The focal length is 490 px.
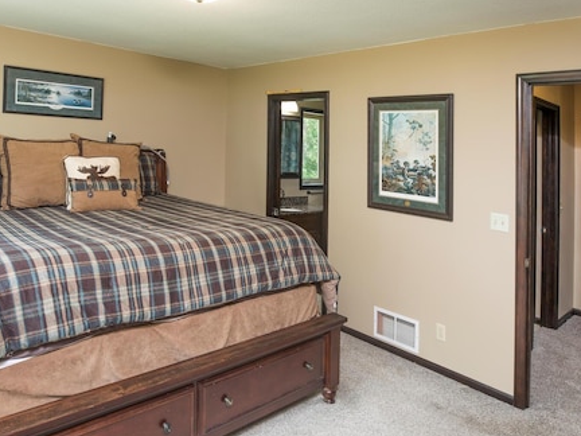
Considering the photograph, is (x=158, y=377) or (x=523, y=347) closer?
(x=158, y=377)

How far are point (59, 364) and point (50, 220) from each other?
1.19 m

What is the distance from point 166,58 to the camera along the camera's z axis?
4.65 metres

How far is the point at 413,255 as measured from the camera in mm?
3651

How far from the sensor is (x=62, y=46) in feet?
12.9

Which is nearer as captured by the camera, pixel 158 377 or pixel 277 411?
pixel 158 377

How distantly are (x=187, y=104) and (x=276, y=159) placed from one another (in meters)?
1.05

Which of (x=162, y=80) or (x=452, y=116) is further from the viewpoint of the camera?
(x=162, y=80)

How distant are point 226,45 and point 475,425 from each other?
3214mm

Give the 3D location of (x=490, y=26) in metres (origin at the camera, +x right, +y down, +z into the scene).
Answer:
(1.22, -1.17, 3.15)

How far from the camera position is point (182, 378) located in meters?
2.11

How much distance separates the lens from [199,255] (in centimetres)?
227

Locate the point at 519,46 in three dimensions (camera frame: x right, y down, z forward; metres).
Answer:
(1.36, -1.02, 3.07)

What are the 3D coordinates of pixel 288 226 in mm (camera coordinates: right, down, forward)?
(-15, 50, 2773)

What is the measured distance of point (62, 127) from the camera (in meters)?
4.03

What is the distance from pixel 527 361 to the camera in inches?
120

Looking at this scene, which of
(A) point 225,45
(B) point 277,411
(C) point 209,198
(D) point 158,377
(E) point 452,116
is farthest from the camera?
(C) point 209,198

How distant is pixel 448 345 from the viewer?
3430mm

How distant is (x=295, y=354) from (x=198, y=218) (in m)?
0.96

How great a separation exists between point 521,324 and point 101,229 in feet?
8.20

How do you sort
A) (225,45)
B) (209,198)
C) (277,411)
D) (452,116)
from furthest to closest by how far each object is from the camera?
(209,198) → (225,45) → (452,116) → (277,411)

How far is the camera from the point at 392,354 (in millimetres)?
3751

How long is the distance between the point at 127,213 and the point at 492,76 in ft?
8.07
